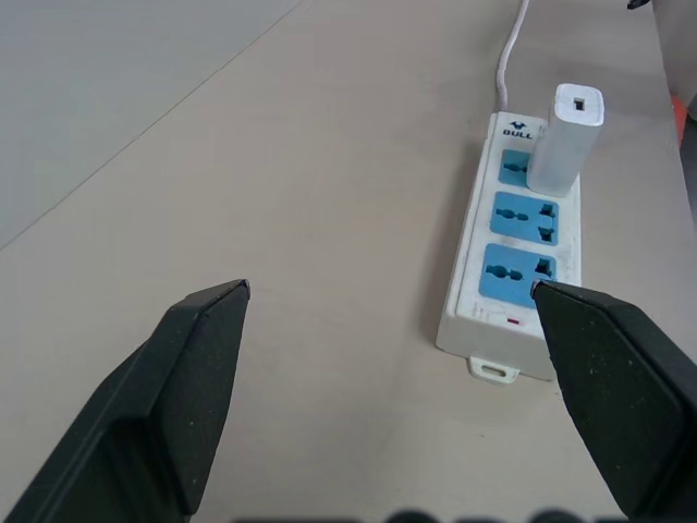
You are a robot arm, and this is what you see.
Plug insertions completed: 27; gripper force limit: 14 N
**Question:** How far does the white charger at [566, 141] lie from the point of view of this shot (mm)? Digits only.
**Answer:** 211

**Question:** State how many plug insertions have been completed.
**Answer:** 27 plug insertions

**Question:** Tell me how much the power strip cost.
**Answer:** Can't tell from the photo.

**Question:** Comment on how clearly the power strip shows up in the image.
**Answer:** The power strip is clear enough to make out its sockets and brand lettering.

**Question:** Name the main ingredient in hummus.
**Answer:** Chickpeas

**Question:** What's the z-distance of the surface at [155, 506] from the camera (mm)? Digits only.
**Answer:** 63

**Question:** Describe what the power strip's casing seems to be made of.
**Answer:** It seems to be made of hard plastic.

